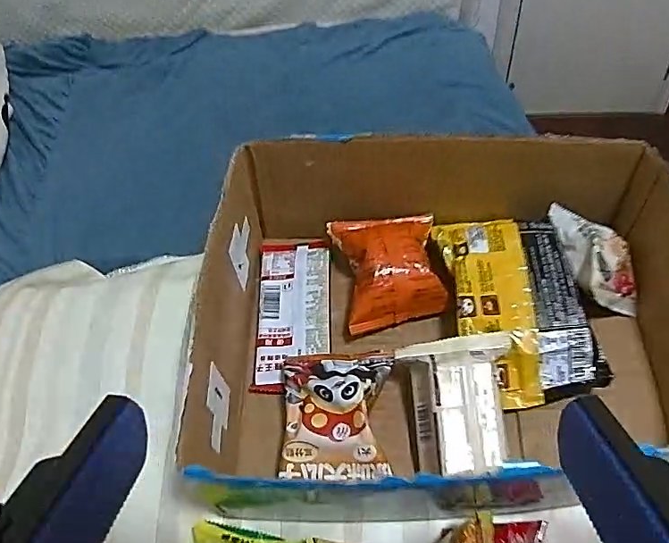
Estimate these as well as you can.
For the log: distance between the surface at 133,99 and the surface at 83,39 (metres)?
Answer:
I'd say 0.336 m.
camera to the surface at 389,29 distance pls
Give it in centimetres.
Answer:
It's about 129.5 cm away.
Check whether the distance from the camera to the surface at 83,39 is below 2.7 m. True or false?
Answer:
True
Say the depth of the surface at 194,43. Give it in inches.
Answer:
Maybe 49.5 in.
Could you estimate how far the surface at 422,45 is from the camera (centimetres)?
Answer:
Somewhere near 125.7 cm.
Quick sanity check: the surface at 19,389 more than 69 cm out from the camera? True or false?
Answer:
False
